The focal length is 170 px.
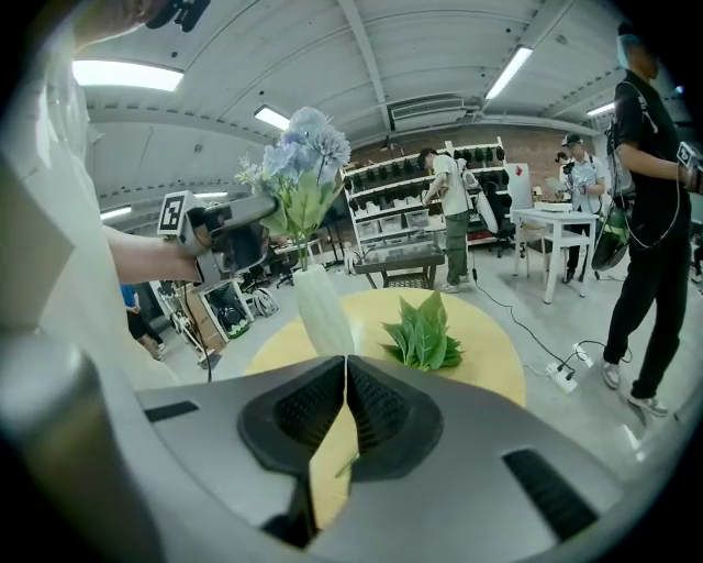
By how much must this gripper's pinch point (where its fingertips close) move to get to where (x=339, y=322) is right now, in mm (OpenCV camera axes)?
(-7, 19, 140)

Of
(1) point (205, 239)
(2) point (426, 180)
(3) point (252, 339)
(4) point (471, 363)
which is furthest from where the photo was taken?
(2) point (426, 180)

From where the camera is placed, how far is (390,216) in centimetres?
294.4

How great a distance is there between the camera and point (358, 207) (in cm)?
303.8

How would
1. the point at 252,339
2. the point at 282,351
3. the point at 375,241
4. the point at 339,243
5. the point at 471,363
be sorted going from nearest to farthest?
the point at 471,363 < the point at 282,351 < the point at 252,339 < the point at 375,241 < the point at 339,243

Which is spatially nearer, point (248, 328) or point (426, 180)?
point (248, 328)

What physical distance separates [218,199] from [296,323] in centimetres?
520.2

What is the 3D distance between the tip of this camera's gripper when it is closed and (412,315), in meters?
0.190

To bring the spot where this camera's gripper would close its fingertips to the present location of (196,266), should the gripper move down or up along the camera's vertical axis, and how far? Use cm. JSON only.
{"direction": "up", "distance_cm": 6.6}

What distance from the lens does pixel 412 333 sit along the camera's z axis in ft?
0.815

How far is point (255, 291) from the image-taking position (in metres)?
2.284

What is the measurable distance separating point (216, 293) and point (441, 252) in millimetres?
2896

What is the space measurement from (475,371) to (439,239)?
3.038 meters

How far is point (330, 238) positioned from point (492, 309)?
3.343 meters

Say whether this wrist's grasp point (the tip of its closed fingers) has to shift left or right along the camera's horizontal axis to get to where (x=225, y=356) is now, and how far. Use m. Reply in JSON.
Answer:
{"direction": "left", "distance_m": 1.428}

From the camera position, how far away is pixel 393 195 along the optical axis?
279.2 centimetres

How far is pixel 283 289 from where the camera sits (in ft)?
11.001

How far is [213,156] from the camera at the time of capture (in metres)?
2.094

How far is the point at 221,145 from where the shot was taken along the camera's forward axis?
1.917 meters

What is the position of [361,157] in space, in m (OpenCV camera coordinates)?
(0.276, -2.527, 3.136)

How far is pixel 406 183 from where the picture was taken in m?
2.625

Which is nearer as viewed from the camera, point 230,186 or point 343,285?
point 343,285

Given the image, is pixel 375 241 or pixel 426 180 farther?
pixel 375 241

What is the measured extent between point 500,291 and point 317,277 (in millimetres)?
2026

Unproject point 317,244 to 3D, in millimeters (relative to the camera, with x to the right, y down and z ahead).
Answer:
(-785, -775, 4111)

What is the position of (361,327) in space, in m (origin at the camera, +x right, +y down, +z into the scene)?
(0.034, 0.139, 0.433)

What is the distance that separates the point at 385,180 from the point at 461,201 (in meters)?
1.765
